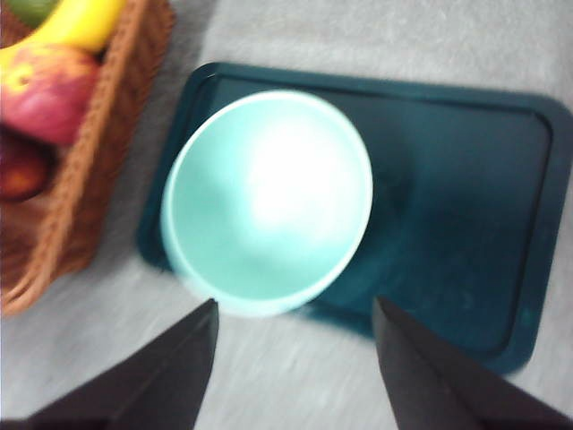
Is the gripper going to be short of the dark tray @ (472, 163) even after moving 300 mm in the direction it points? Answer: no
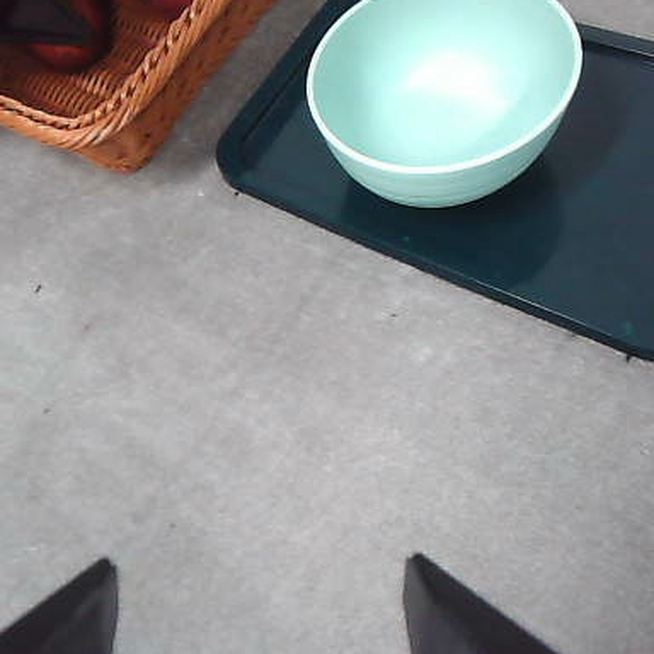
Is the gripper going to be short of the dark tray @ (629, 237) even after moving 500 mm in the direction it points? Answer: no
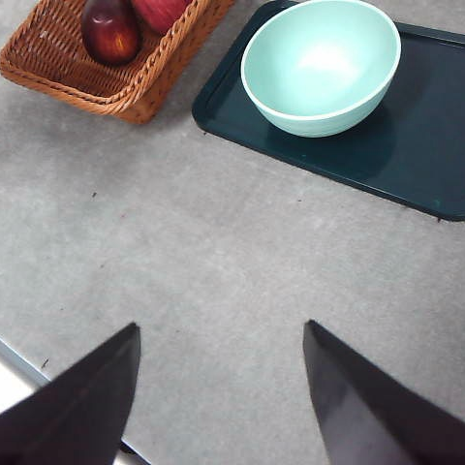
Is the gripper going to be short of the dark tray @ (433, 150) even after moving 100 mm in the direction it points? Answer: yes
